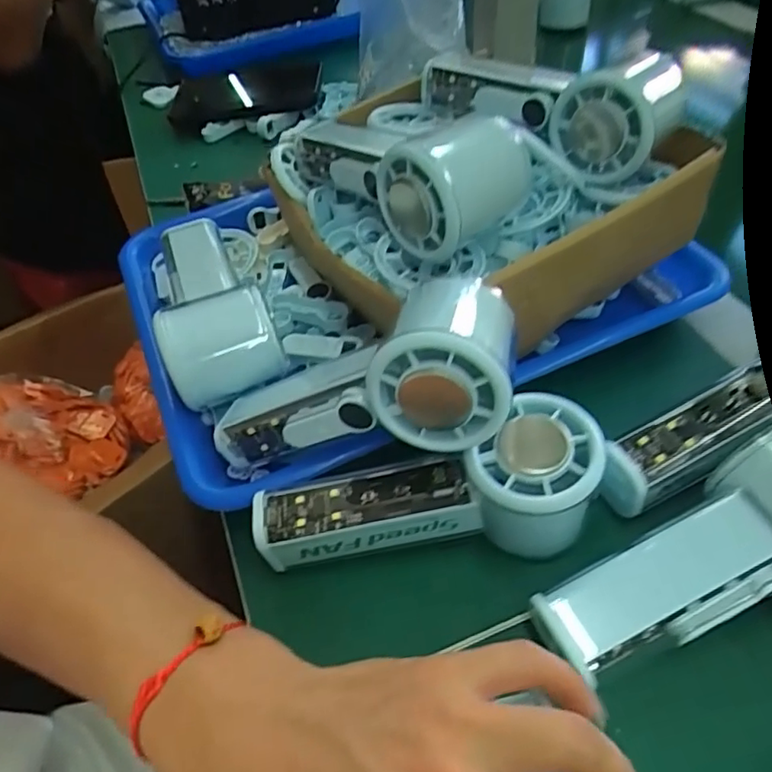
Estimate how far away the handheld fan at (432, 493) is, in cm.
27.2
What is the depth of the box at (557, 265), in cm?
35.1
